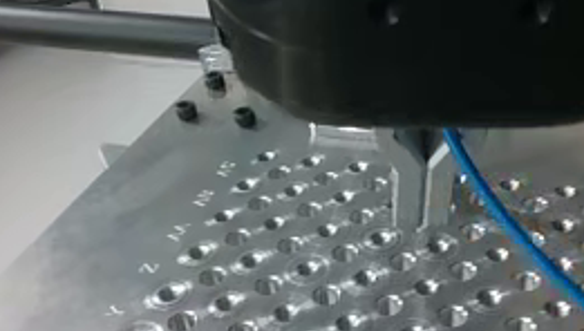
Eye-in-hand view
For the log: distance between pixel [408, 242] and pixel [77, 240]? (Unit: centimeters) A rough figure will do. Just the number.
12
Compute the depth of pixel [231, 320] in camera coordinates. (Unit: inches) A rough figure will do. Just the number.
8
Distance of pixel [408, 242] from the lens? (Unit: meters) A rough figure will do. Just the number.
0.23
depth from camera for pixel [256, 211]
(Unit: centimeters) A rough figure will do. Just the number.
26
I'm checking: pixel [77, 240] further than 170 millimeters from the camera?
Yes.
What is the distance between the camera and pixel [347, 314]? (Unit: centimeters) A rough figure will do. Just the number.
21
